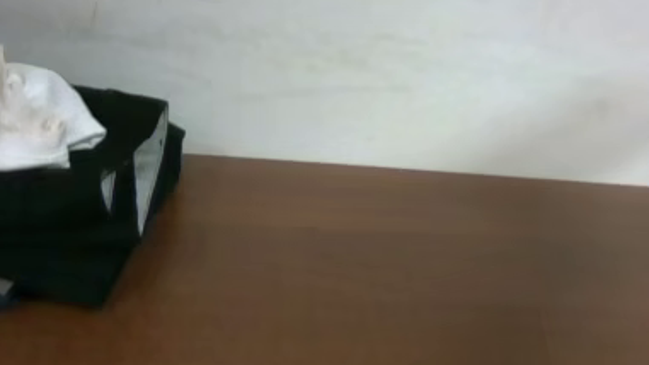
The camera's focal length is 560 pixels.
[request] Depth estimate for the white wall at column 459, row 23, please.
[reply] 59.2 centimeters
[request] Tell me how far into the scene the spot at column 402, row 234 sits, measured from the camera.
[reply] 51.2 centimeters
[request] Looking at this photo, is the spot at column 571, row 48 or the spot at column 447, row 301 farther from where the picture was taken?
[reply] the spot at column 571, row 48
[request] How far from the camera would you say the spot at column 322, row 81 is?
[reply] 59.9 centimeters
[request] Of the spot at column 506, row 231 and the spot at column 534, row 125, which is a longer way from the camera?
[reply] the spot at column 534, row 125
